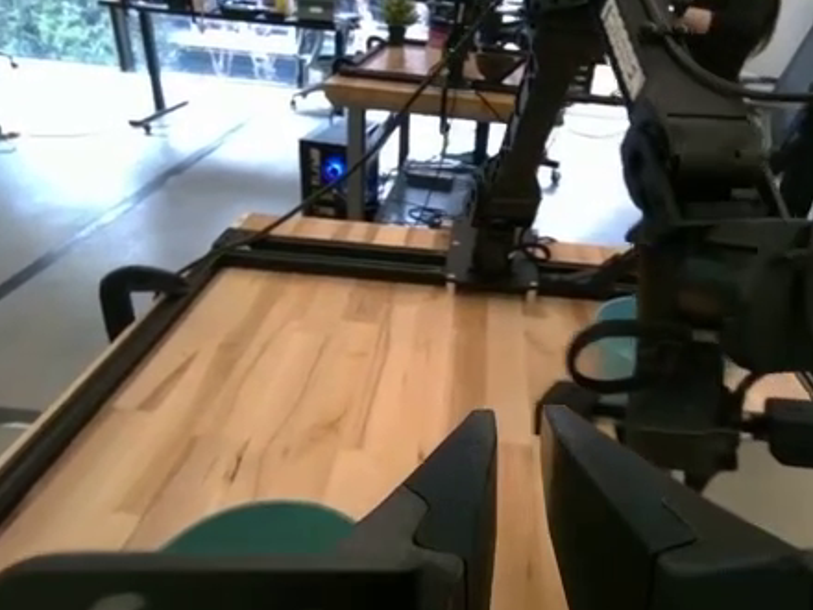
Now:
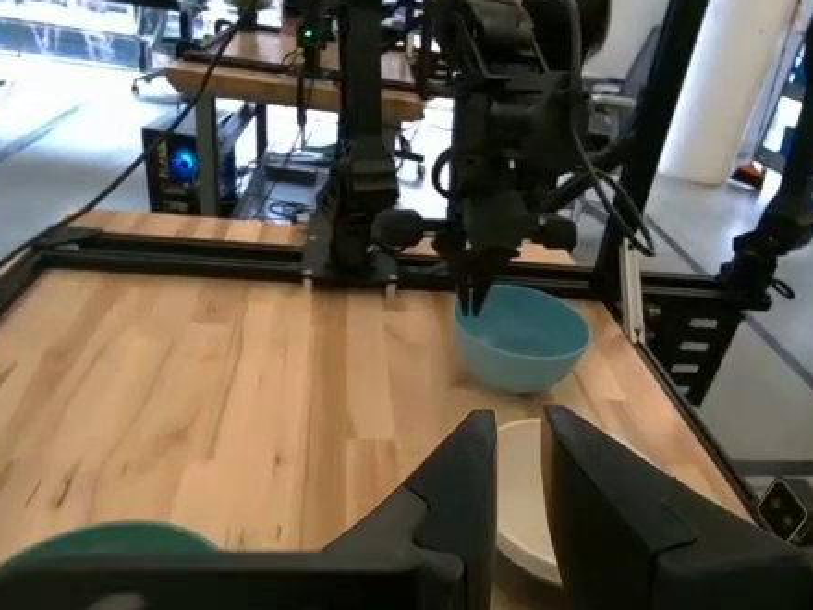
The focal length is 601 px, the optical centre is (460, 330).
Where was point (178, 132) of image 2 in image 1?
[330, 142]
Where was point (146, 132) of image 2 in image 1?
[303, 143]
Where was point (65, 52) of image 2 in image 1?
[236, 73]
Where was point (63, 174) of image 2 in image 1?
[234, 182]
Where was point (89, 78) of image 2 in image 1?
[254, 95]
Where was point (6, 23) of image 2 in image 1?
[191, 50]
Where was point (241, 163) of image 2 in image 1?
[384, 170]
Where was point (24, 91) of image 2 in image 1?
[202, 109]
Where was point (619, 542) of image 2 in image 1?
on the gripper
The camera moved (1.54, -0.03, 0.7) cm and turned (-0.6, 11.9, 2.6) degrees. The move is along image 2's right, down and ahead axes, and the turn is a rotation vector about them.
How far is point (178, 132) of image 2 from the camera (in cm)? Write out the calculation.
In image 1: (330, 142)
Lens distortion: small
With the camera's turn undone = (330, 142) rotated by (0.6, -11.9, -2.6) degrees = (181, 131)
Disparity in x = 181 - 178 = 3 px, too small to triangulate
Depth by eye ~ 229.0 cm
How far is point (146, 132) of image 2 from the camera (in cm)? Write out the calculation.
In image 1: (303, 143)
Lens distortion: small
With the camera's turn undone = (303, 143) rotated by (0.6, -11.9, -2.6) degrees = (149, 131)
Disparity in x = 149 - 146 = 3 px, too small to triangulate
Depth by eye ~ 231.1 cm
